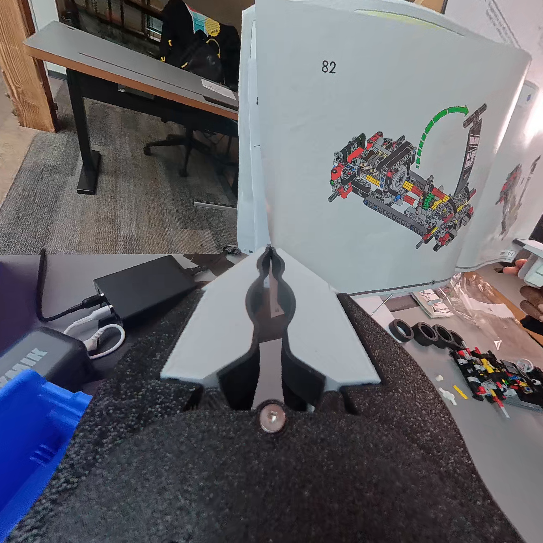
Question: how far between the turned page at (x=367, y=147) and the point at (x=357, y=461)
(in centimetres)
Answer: distance from the turned page at (x=367, y=147) to the point at (x=357, y=461) is roughly 14.7 centimetres

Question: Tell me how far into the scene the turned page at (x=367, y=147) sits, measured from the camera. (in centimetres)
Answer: The distance between the lens and the turned page at (x=367, y=147) is 13.4 centimetres.

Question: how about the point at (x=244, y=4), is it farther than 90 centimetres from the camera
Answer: Yes

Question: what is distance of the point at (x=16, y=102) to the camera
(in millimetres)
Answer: The camera is separated from the point at (x=16, y=102) by 1486 millimetres.

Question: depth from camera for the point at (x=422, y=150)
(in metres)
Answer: Along the camera's viewing axis, the point at (x=422, y=150) is 0.148 metres out.

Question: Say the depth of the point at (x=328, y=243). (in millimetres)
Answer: The point at (x=328, y=243) appears at a camera distance of 148 millimetres.

